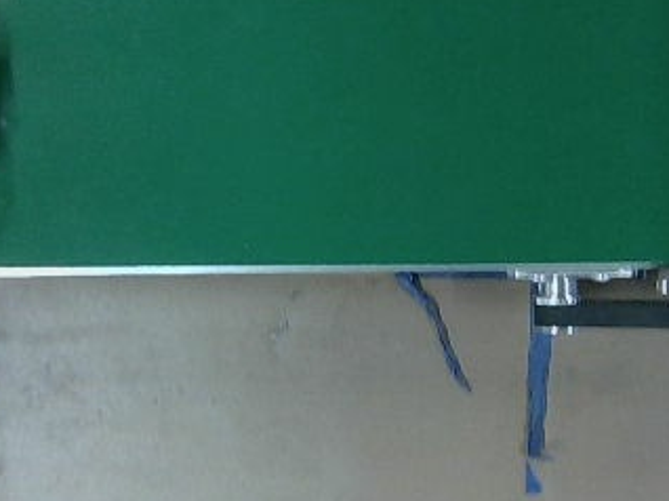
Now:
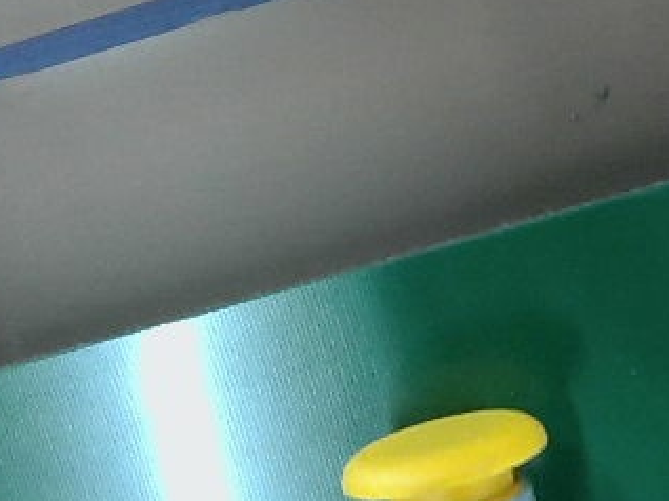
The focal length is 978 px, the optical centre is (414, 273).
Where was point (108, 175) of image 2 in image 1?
out of view
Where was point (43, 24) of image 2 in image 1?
out of view
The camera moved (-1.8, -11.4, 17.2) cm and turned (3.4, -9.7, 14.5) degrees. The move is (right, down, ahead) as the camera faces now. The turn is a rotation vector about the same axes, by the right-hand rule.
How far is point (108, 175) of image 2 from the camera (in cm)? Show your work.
In image 1: out of view, so can't triangulate
Depth by eye ≈ 28.9 cm
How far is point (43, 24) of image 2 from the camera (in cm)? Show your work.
In image 1: out of view, so can't triangulate
Depth by eye ≈ 29.2 cm
